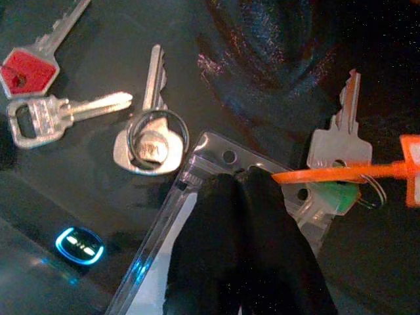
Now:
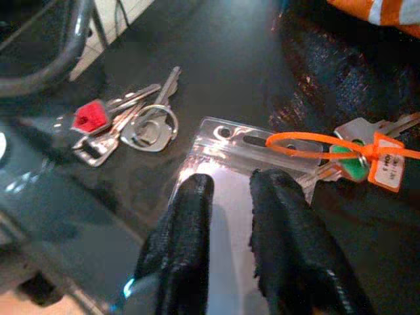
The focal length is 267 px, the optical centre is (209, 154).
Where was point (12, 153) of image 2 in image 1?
out of view
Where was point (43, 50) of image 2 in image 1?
out of view
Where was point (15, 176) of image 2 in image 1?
out of view
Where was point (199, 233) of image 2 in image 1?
on the gripper
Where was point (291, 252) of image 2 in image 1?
on the gripper
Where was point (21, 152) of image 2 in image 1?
out of view
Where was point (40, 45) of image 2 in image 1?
out of view
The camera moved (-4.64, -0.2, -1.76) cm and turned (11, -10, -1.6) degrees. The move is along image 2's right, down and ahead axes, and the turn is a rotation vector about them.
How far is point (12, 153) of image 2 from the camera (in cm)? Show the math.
Same point in image 1: out of view, so can't triangulate
Depth by eye ≈ 14.7 cm
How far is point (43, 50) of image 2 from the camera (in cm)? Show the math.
Same point in image 1: out of view, so can't triangulate
Depth by eye ≈ 16.4 cm
